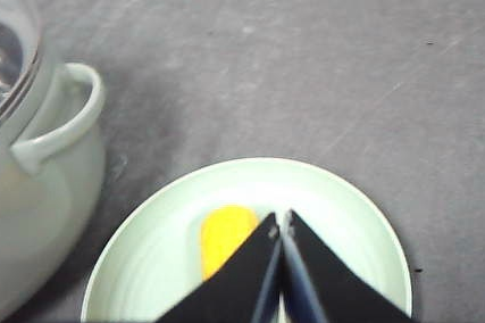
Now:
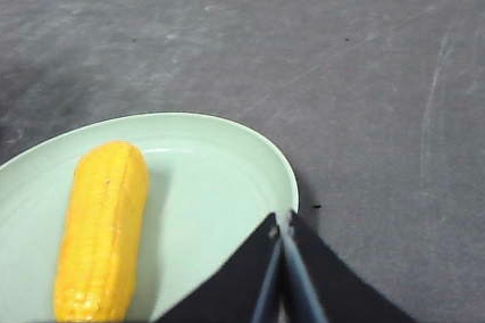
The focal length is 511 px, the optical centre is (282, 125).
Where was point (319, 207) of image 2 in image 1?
[421, 271]
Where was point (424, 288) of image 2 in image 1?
out of view
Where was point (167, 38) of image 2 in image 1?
[244, 32]
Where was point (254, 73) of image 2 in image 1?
[339, 88]
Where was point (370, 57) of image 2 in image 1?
[456, 72]
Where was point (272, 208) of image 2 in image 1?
[379, 276]
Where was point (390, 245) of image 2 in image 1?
out of view
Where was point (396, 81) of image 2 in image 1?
out of view
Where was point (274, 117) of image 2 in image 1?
[365, 151]
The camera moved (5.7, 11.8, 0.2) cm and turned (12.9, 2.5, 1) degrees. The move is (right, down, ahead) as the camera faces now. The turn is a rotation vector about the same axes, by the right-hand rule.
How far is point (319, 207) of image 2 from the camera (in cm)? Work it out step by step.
Same point in image 1: (421, 271)
Lens distortion: small
Corrected for the turn = (421, 271) rotated by (-12.9, -2.5, -1) degrees = (413, 401)
Shift in y = 401 - 207 = 194 px
Pixels from centre = 401 - 125 = 276 px
Depth = (focal length * move down - pixels from centre * move ahead) / shift = (511 * 11.8 - 276 * 0.2) / 194 = (6029.8 - 55.2) / 194 = 5974.6 / 194 = 30.8 cm
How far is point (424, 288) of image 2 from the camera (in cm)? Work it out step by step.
Same point in image 1: out of view, so can't triangulate
Depth by eye: about 25.8 cm
